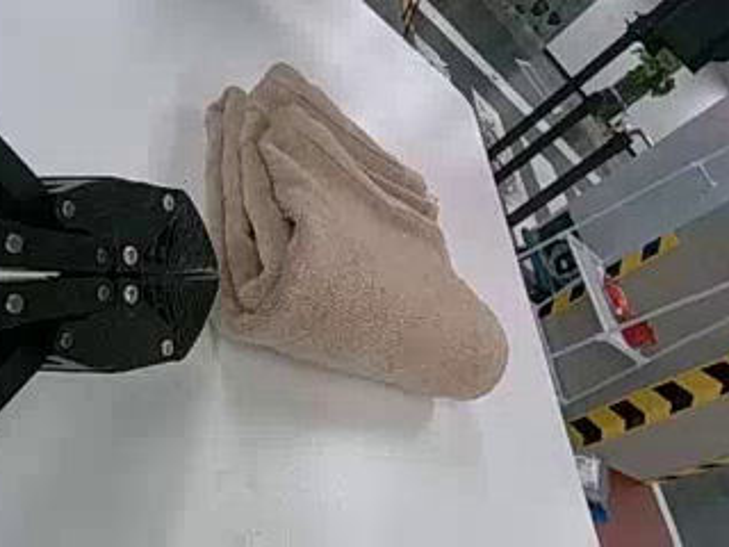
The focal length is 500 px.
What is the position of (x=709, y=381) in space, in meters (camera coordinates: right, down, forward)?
(1.266, 0.397, 1.755)

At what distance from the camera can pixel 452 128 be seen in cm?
67.8

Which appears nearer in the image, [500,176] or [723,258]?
[723,258]

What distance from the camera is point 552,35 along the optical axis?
29.823 feet

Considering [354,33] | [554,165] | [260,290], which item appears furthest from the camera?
[554,165]

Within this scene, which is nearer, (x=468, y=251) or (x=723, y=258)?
(x=468, y=251)

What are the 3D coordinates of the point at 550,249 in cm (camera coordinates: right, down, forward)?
(101.1, -13.1, 265.4)

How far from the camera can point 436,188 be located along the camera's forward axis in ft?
1.762

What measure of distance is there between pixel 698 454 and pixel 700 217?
1.077 meters

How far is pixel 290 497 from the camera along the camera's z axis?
228 mm

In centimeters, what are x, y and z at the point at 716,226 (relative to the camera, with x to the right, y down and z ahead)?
(144.9, -19.3, 196.6)

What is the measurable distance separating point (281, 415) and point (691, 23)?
6.701 feet

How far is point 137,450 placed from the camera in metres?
0.200

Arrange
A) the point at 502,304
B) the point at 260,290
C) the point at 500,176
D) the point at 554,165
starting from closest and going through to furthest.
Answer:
the point at 260,290 → the point at 502,304 → the point at 500,176 → the point at 554,165

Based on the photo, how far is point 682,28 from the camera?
1.659m

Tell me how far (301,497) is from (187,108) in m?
0.258

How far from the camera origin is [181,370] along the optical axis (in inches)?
9.10

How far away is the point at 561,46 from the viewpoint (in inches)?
370.79

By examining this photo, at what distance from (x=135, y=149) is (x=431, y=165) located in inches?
13.75

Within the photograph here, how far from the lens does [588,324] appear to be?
7.344ft

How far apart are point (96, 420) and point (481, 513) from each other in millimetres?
225

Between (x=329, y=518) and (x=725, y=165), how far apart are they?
244.9 centimetres

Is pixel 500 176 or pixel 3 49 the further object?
pixel 500 176
